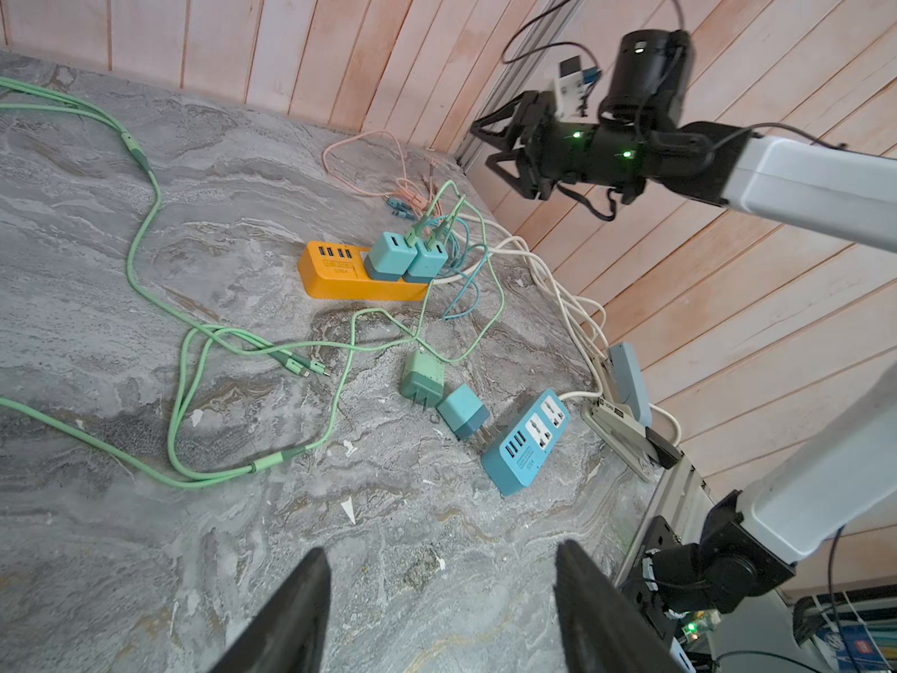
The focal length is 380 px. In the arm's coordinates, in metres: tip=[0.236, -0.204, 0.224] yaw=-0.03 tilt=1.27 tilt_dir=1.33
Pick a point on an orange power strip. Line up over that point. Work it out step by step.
Orange power strip: at (332, 270)
Spot straight below the gripper: (255, 646)
Gap right in the image: about -0.024 m (as if seen from straight overhead; perspective puts the point's pixel right of the landing spot)
Gap up in the image: about 0.283 m
Image right, in the arm's axes = (cos(yaw), sin(yaw)) = (cos(-0.03), sin(-0.03)) = (1.000, -0.030)
Image up, in the arm's axes = (-sin(yaw), cos(yaw)) = (0.030, 1.000)
Move = gap right * image right + gap up * image up = -0.024 * (1.000, -0.030) + 0.283 * (0.030, 1.000) = (-0.016, 0.284) m
Goal = tip + move = (0.236, -0.204) + (-0.016, 0.284) = (0.220, 0.080) m
Distance to move = sqrt((-0.016)^2 + 0.284^2) = 0.284 m
Lined up already (within 0.02 m)? 0.284 >= 0.02, so no
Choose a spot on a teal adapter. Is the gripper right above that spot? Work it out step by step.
Teal adapter: at (462, 410)
Spot straight below the gripper: (255, 646)
Gap right in the image: about 0.141 m
Gap up in the image: about 0.190 m
Image right, in the arm's axes = (cos(yaw), sin(yaw)) = (cos(-0.03), sin(-0.03)) = (1.000, -0.030)
Image up, in the arm's axes = (-sin(yaw), cos(yaw)) = (0.030, 1.000)
Move = gap right * image right + gap up * image up = 0.141 * (1.000, -0.030) + 0.190 * (0.030, 1.000) = (0.147, 0.186) m
Goal = tip + move = (0.236, -0.204) + (0.147, 0.186) = (0.383, -0.018) m
Distance to move = sqrt(0.147^2 + 0.186^2) = 0.237 m
Lined up (within 0.02 m)? 0.237 >= 0.02, so no
